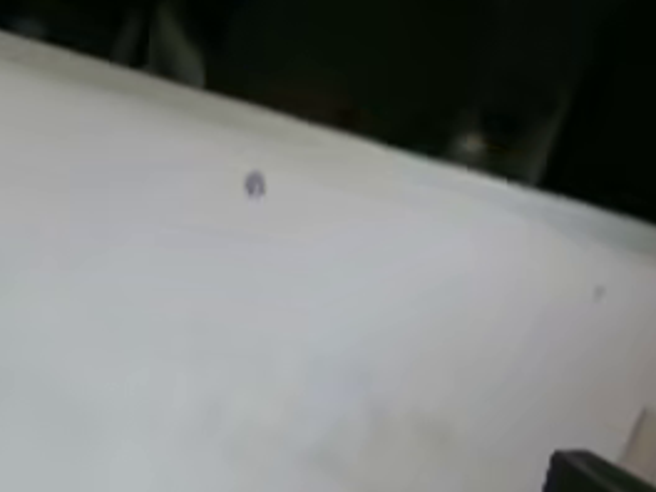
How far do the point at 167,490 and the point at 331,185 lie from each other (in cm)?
28.8

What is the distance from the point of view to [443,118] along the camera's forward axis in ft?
2.15

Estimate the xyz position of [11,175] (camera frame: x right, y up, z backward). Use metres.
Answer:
(-0.259, 0.058, -0.629)

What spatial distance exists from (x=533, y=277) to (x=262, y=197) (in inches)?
8.59

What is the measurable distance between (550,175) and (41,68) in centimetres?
41.0

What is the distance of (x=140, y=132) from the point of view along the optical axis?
2.088 ft

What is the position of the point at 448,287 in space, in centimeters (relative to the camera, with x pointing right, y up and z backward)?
(9.0, -3.1, -67.6)

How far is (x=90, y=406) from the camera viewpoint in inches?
26.00

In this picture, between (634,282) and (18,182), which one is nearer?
(18,182)

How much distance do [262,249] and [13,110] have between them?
23.4cm

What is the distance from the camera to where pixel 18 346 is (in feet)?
2.12

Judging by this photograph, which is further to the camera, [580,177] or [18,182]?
[580,177]

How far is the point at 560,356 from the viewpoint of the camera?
27.20 inches

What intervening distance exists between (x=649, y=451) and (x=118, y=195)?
1.503 feet

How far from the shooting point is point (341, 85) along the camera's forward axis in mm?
642

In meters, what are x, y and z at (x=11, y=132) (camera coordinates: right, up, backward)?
(-0.258, 0.092, -0.625)

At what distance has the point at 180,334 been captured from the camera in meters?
0.66

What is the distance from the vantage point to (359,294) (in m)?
0.67

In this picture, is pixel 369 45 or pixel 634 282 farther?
pixel 634 282

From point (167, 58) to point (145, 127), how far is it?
5.9 centimetres

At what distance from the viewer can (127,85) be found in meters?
0.63
